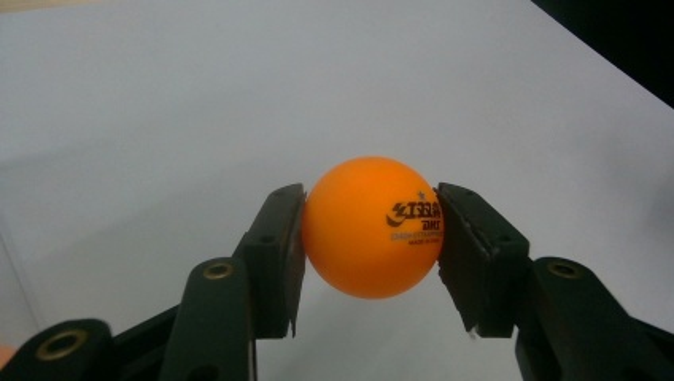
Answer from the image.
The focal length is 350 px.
Before the grasp: does the orange table tennis ball at (372, 227) fit within a 2 inches grip aperture? Write 1 for yes and 0 for no.
1
